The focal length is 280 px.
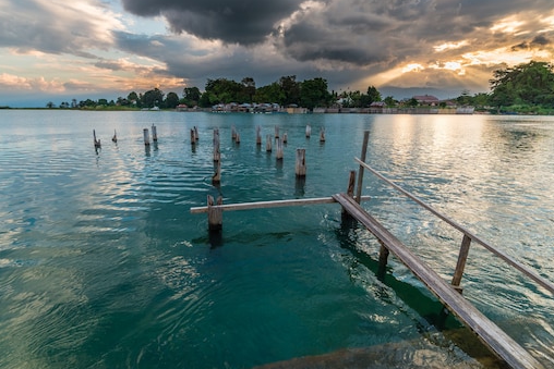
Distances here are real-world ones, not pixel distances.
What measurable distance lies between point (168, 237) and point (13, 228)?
6.35 metres

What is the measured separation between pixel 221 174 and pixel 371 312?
15.1m

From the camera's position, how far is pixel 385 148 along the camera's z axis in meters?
33.6

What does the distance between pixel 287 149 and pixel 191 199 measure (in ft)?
64.5

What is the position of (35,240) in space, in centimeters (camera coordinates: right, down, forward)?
(-866, 198, 968)

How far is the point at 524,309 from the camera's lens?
723 centimetres

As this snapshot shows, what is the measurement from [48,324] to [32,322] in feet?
1.40

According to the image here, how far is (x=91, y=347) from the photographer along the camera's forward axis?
5664mm

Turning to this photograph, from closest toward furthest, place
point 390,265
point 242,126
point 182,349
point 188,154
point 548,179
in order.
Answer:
point 182,349, point 390,265, point 548,179, point 188,154, point 242,126

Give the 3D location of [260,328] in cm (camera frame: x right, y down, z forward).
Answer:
(-40, 320, 642)

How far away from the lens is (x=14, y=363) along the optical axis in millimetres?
5252

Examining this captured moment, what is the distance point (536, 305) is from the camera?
7.42 m

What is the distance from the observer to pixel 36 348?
5.57 meters

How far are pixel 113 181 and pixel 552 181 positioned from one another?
1117 inches

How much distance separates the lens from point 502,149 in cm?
3262

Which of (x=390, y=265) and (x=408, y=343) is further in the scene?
(x=390, y=265)

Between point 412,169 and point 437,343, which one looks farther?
point 412,169

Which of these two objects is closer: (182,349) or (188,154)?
(182,349)

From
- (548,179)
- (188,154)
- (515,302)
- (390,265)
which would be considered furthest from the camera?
(188,154)

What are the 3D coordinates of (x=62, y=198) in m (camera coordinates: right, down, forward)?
(-11.13, 0.72, 13.98)

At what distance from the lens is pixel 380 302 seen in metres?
7.38

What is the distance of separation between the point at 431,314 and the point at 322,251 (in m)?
3.59

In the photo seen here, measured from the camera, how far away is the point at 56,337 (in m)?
5.86
